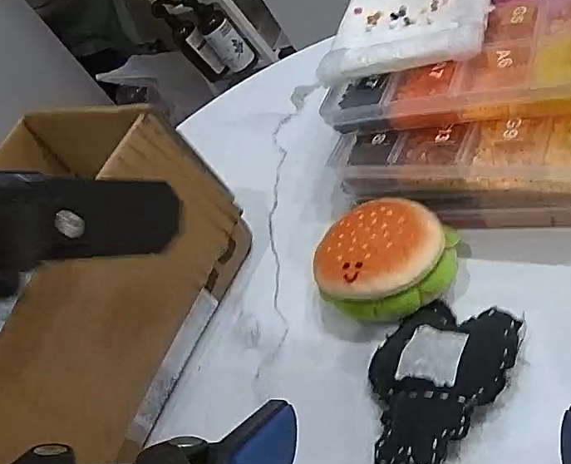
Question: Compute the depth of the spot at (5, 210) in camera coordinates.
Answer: Roughly 11.1 cm.

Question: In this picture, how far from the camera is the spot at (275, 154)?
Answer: Roughly 38.1 cm.

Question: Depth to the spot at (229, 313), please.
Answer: Roughly 31.5 cm.

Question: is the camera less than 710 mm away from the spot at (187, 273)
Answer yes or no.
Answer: Yes.

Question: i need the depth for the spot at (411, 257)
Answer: Roughly 23.3 cm.

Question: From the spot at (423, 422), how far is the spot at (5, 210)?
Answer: Roughly 15.5 cm.

